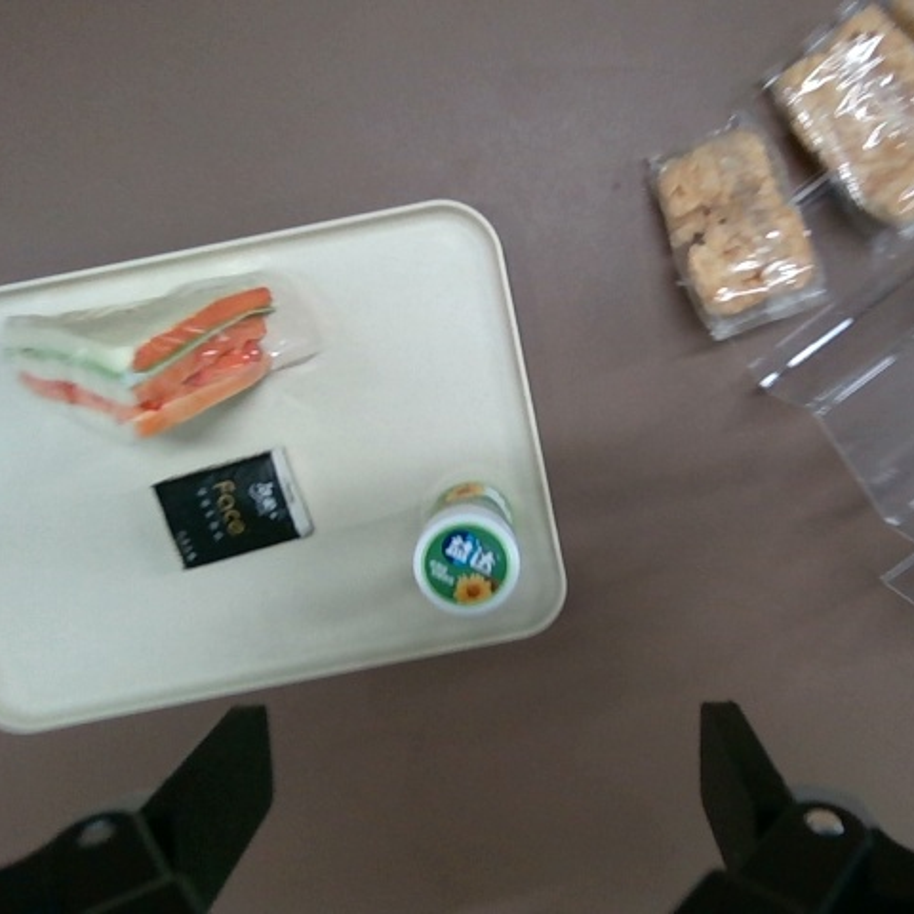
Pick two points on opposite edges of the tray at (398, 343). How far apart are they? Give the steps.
True span ≈ 27.2 cm
Edge pixels: (180, 252), (264, 685)
Span in the image = sqrt((264 - 180)^2 + (685 - 252)^2) = 441 px
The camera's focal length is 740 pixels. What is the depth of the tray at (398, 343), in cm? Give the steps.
Distance from the camera = focal length * true span / span in the image = 740 * 27.2 / 441 = 45.6 cm
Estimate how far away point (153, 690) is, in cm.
47.0
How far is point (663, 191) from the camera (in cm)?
40.2
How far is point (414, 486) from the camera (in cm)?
45.0
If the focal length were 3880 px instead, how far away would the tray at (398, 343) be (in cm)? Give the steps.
Distance from the camera = focal length * true span / span in the image = 3880 * 27.2 / 441 = 239.3 cm
